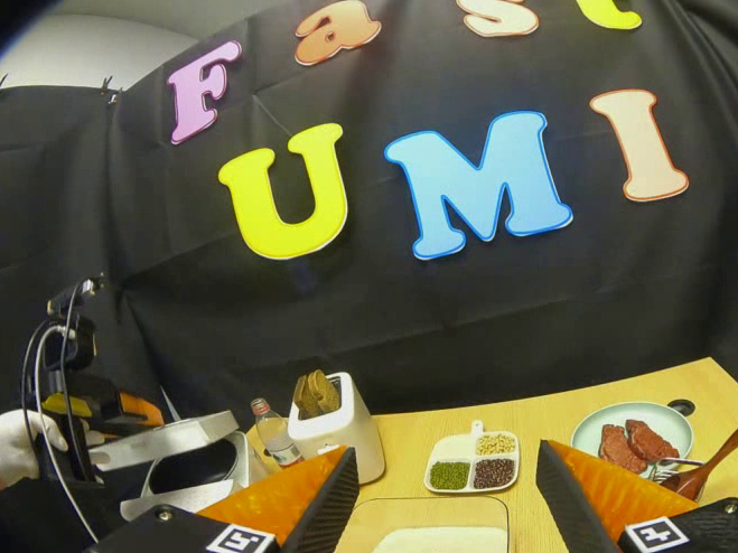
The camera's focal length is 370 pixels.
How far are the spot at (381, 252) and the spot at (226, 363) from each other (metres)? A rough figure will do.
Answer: About 0.56 m
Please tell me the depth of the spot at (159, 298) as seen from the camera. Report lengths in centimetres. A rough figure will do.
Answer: About 96 cm
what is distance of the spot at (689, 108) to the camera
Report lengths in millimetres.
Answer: About 535 mm
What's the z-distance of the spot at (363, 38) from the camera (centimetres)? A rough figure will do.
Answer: About 73 cm
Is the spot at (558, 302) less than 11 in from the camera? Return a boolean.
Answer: False
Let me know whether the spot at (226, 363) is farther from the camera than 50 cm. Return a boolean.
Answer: True
